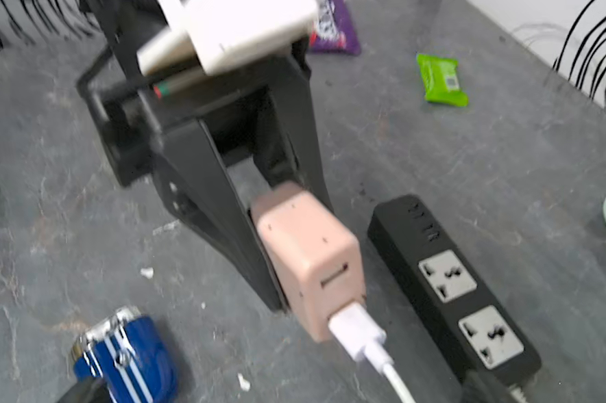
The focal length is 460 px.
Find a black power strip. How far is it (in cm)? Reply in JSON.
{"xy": [476, 334], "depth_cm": 33.2}
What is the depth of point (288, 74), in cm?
20.0
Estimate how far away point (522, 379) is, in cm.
31.2
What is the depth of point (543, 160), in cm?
50.8
